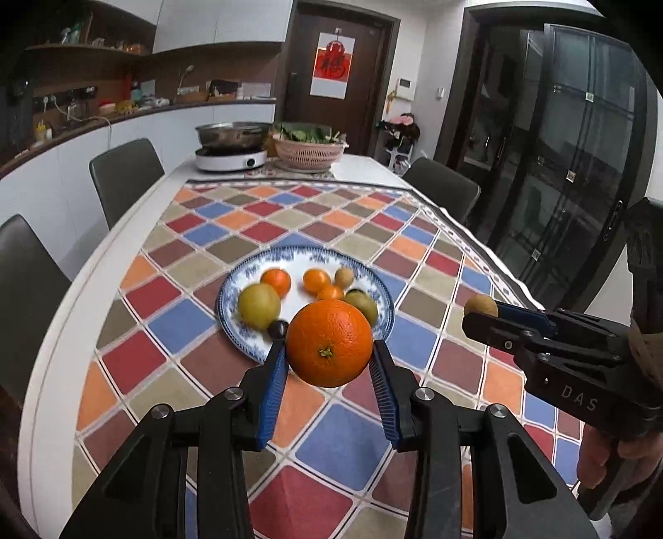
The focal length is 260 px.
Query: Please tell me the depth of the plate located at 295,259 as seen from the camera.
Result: 37.8 cm
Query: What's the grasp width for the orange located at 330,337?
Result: 3.8 cm
